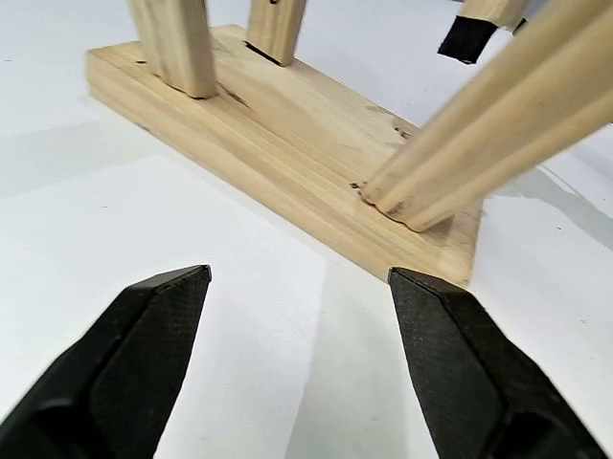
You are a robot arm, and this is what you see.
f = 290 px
Prompt: depth of the surface at x=580, y=206
Response: 29.4 cm

Prompt: Does the surface at x=256, y=186 sit beyond the 30 cm mark from the camera?
Response: no

Prompt: For the surface at x=16, y=352 and the surface at x=214, y=163, which is farther from the camera?
Response: the surface at x=214, y=163

Prompt: Range to the seat board at x=287, y=143?
Response: 16.9 cm

Prompt: How far does the surface at x=293, y=182 sit from the seat board at x=287, y=143?
Response: 3.1 cm

Prompt: Depth estimate for the surface at x=293, y=182, please.
Response: 15.2 cm

Prompt: Where along the depth axis is the surface at x=368, y=293, counting from the camera?
Response: 15.3 cm

Prompt: Estimate the camera's range to the surface at x=137, y=60.
Response: 17.2 cm

